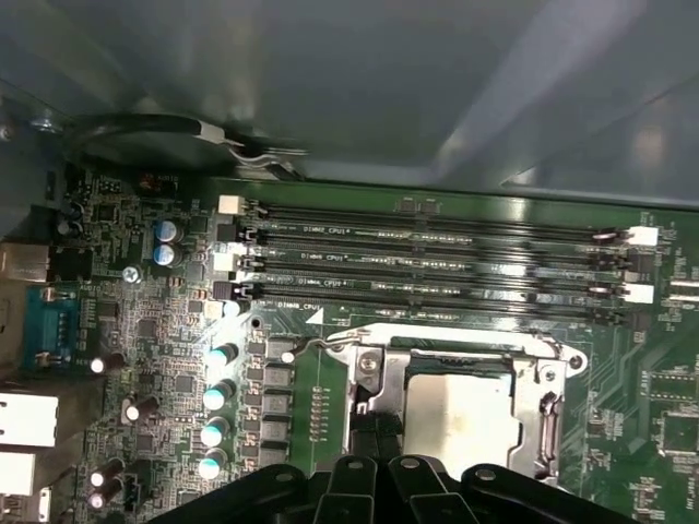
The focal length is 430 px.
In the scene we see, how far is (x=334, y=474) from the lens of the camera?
0.106 m

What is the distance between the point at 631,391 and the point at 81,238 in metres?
0.229

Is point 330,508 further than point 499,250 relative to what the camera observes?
No

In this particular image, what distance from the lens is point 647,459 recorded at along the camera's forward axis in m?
0.172

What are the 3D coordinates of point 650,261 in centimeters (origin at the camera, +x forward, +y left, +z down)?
(15.5, -10.9, -0.2)

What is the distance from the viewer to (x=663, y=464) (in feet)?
0.564

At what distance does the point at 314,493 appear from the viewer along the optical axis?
4.16 inches

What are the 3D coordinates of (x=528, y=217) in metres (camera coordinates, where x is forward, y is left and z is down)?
(0.169, -0.070, -0.020)

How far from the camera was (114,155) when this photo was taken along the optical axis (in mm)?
139

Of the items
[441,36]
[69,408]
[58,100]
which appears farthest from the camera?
[69,408]

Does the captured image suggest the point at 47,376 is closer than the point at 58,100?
No

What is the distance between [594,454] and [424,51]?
0.560 ft

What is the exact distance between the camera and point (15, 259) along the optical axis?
14.5 centimetres

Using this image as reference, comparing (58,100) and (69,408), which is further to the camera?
(69,408)

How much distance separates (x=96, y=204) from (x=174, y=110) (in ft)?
0.262

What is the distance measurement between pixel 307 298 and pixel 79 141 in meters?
0.091

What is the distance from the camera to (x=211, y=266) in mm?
169

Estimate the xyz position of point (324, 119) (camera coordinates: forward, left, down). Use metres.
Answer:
(0.116, 0.007, -0.040)

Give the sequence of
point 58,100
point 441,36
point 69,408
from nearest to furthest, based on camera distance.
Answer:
point 441,36, point 58,100, point 69,408

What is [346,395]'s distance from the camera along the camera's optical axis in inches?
6.64

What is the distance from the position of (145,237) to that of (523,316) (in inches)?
6.01

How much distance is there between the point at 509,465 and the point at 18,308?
0.191 metres

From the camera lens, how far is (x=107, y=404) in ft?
0.559
